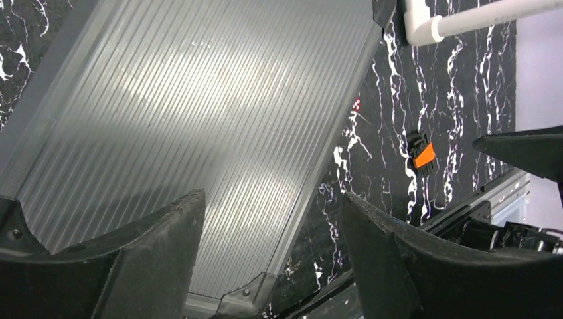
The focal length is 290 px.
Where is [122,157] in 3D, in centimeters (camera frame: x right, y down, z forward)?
(-9.4, -0.3, 17.5)

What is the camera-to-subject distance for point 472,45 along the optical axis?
0.523 m

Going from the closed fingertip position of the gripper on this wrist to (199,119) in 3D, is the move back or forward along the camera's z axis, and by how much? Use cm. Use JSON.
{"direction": "forward", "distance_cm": 4.6}

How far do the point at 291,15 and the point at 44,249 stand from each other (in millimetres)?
223

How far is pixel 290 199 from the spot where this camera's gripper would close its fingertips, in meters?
0.091

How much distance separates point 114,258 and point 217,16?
0.173 metres

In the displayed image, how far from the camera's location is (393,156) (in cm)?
45.0

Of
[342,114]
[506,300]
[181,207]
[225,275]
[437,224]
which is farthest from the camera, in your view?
[437,224]

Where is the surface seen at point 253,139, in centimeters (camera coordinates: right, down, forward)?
(-1.7, -1.7, 21.7)

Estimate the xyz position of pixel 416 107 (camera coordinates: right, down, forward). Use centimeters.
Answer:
(22.8, -8.9, 46.4)

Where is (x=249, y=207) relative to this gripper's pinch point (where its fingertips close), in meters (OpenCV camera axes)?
(-0.019, 0.017, 0.073)

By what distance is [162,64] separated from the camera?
0.179 metres

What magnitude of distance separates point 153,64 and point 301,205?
0.498 ft

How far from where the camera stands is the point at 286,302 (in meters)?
0.380

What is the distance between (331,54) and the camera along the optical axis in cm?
24.0

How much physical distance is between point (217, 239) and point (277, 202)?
0.182 ft

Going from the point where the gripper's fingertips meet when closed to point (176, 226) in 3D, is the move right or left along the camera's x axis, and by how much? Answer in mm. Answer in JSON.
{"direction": "left", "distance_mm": 35}

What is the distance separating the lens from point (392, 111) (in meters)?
0.437

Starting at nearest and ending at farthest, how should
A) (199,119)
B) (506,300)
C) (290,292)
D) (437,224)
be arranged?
(506,300) < (199,119) < (290,292) < (437,224)

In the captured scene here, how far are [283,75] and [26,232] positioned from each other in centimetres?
19.0

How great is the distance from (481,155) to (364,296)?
24.40 inches

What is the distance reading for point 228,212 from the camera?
8.43 inches

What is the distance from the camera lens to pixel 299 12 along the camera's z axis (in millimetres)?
221

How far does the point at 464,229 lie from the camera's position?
56.4 cm

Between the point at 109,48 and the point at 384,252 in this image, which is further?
the point at 109,48

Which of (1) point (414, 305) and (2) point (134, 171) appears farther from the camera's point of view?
(2) point (134, 171)
